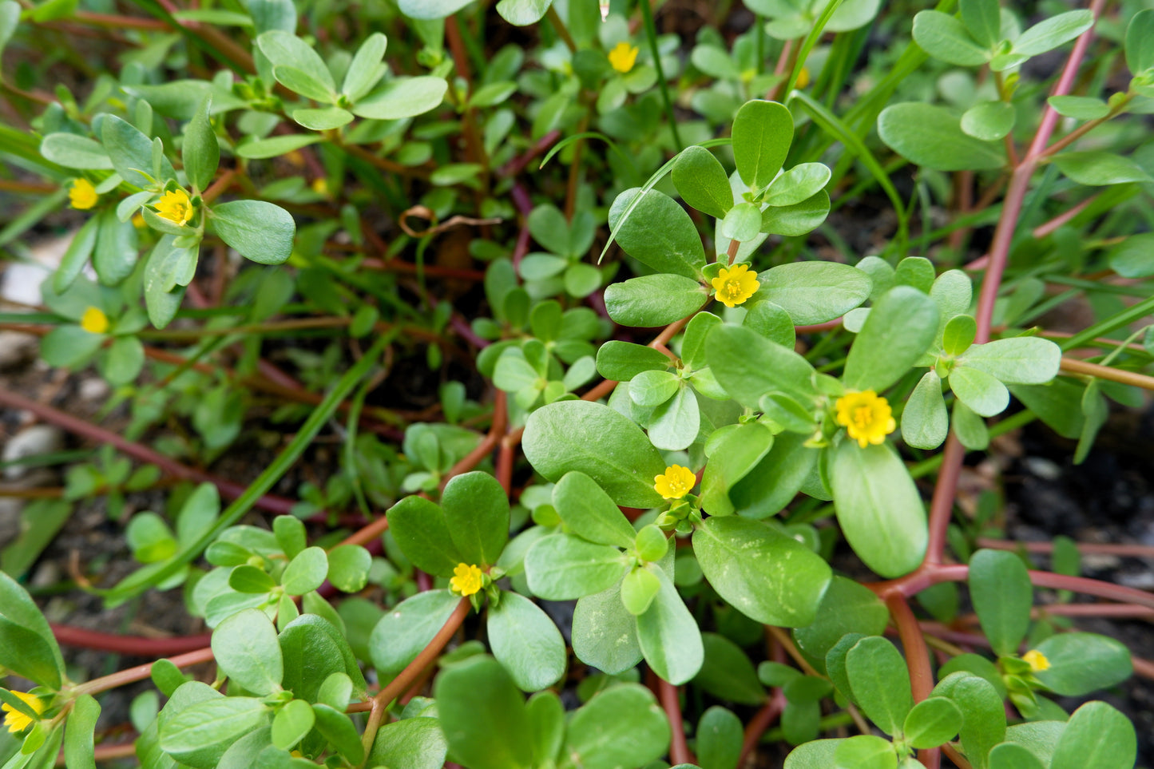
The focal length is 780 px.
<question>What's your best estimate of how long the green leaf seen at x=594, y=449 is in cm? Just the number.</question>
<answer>2.3</answer>
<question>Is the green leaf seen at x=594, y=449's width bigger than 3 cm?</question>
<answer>No</answer>
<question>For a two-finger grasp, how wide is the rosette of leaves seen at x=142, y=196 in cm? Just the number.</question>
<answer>5.2</answer>
